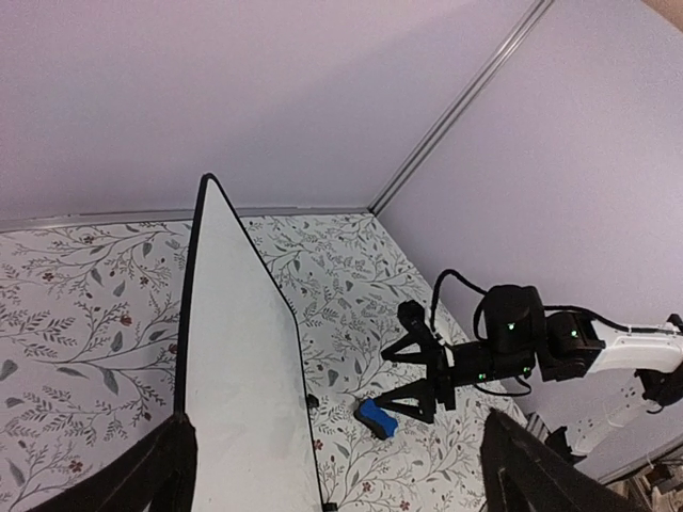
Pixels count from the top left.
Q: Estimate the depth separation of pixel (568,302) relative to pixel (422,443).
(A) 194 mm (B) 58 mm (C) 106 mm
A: (A)
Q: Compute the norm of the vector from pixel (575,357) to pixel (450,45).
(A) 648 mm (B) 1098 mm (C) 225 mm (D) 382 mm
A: (A)
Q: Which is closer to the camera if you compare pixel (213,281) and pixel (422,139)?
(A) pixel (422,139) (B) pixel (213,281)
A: (B)
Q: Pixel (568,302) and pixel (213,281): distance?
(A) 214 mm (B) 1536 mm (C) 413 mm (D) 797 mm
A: (D)
